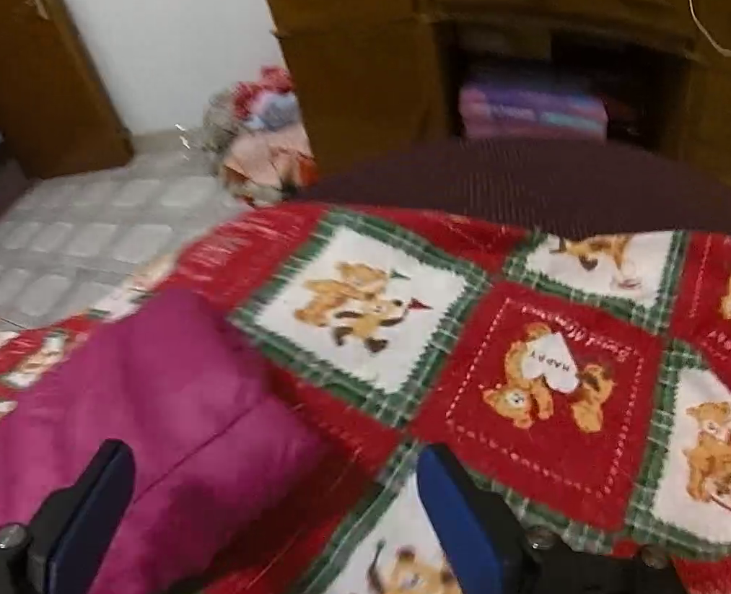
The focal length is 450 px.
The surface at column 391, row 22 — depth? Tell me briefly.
The surface at column 391, row 22 lies at roughly 57.0 cm from the camera.

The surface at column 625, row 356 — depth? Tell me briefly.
The surface at column 625, row 356 lies at roughly 14.3 cm from the camera.

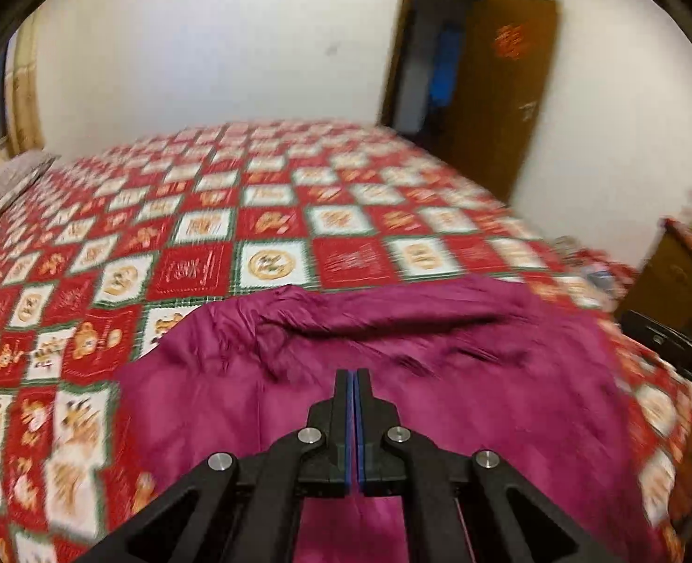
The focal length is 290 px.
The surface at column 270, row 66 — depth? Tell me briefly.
The surface at column 270, row 66 lies at roughly 124.6 cm from the camera.

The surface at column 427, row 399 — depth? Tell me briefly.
The surface at column 427, row 399 lies at roughly 15.8 cm from the camera.

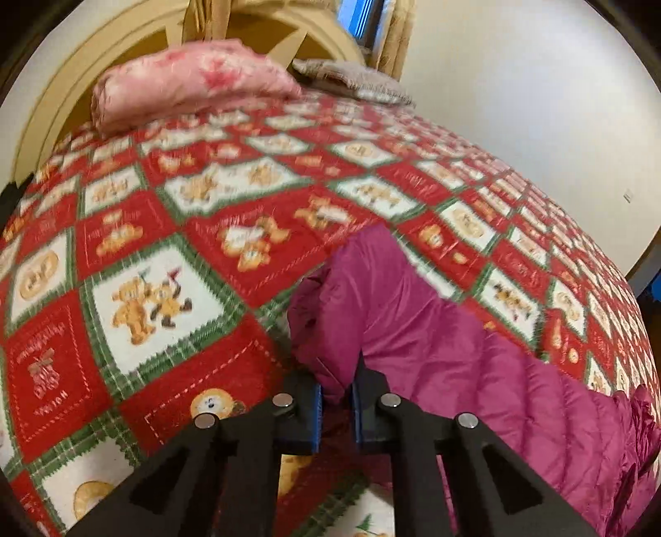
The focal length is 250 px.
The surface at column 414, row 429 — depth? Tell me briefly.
The surface at column 414, row 429 lies at roughly 6.3 cm from the camera.

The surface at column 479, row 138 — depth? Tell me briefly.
The surface at column 479, row 138 lies at roughly 123.1 cm from the camera.

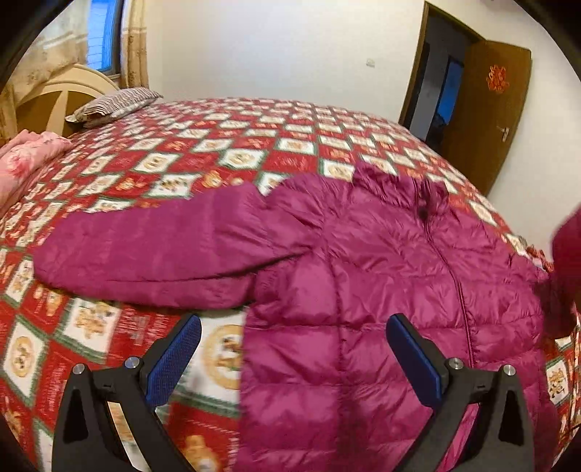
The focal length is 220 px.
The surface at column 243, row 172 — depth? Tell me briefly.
The surface at column 243, row 172 lies at roughly 29.8 cm from the camera.

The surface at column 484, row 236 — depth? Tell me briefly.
The surface at column 484, row 236 lies at roughly 26.1 cm from the camera.

